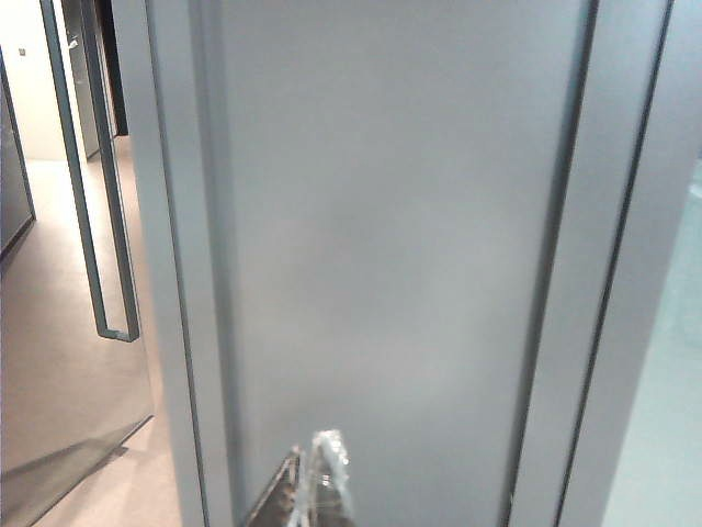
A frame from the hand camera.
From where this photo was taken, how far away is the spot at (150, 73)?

~29.4 cm

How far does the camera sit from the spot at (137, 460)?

~159.8 cm

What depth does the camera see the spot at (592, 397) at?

~28.8 cm

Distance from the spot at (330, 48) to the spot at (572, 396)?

~24.1 cm

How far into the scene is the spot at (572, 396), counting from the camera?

~29.3 cm

